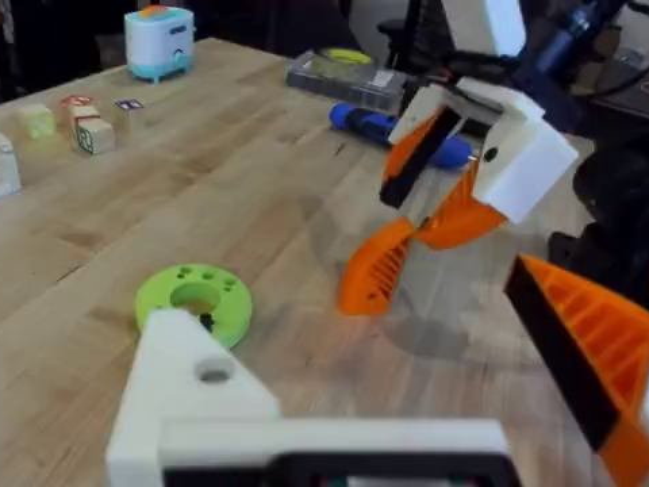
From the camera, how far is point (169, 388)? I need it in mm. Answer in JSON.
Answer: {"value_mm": 128}
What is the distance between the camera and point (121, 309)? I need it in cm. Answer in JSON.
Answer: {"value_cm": 37.4}
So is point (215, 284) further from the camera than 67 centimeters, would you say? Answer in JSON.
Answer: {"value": false}
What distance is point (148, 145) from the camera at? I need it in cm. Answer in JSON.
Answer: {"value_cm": 60.1}
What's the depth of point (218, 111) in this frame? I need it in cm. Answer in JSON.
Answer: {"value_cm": 72.2}
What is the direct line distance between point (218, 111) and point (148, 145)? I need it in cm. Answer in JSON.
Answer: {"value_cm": 15.4}
